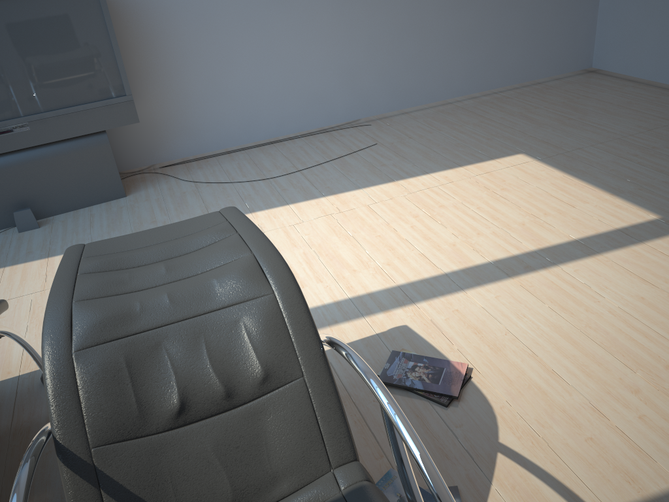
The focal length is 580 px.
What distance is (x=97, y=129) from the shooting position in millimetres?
4005

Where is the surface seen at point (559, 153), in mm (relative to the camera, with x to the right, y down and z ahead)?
(1588, -689, 4087)

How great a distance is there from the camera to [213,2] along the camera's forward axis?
4.33m

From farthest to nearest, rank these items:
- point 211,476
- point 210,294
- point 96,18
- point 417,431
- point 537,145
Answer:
point 537,145, point 96,18, point 417,431, point 210,294, point 211,476

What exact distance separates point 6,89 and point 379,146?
2.63 m

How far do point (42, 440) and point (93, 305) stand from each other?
0.41 meters

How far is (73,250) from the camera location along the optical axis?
1.99 m

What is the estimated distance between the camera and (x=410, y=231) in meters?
3.31

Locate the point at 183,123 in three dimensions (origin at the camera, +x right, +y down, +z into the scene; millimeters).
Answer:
(-1204, -1016, 4631)

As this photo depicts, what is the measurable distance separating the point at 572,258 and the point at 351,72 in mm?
2789

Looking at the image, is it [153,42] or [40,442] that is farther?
[153,42]

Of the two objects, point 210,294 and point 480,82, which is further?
point 480,82

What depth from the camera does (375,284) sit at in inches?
113

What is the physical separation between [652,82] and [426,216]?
10.5 ft

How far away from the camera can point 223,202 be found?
3.96 meters

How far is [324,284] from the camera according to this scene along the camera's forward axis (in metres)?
2.92

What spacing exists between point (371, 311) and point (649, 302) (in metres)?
1.21

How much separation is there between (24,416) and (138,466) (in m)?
1.18

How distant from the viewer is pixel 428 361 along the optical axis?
2.30 metres

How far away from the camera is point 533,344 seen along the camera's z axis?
2359 mm

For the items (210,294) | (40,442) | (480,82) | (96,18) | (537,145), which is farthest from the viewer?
(480,82)

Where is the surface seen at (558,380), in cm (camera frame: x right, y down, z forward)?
(84, 48, 217)

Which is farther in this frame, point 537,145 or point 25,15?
point 537,145
